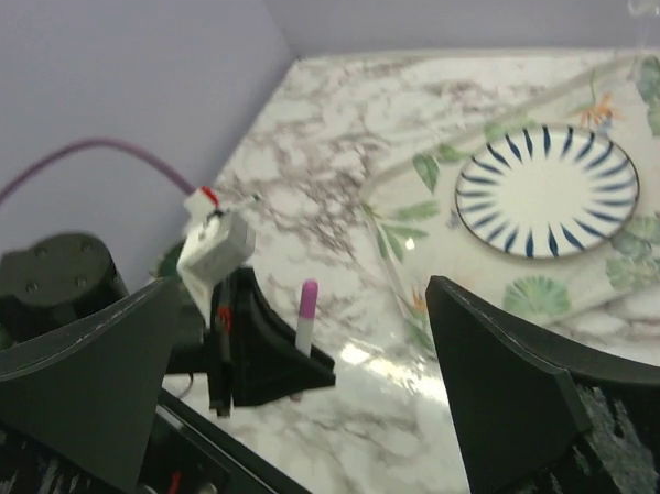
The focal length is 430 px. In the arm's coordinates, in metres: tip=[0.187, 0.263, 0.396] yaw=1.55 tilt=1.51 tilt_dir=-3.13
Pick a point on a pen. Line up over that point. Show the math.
Pen: pixel (310, 289)
Where the gripper would land: (474, 455)
Gap right in the picture ≈ -0.075 m
Gap up in the picture ≈ 0.095 m
Picture right, in the arm's axes = (cos(yaw), sin(yaw)) = (cos(1.55), sin(1.55)) = (0.021, 1.000)
Picture up, in the arm's axes = (-sin(yaw), cos(yaw)) = (-1.000, 0.021)
Move = gap right × picture right + gap up × picture up = -0.075 × (0.021, 1.000) + 0.095 × (-1.000, 0.021) = (-0.097, -0.073) m
Target = tip + move = (0.187, 0.263) + (-0.097, -0.073) = (0.090, 0.190) m
Distance to move = √((-0.097)² + (-0.073)²) = 0.121 m
Lined up before the move (within 0.02 m)? 0.121 ≥ 0.02, so no
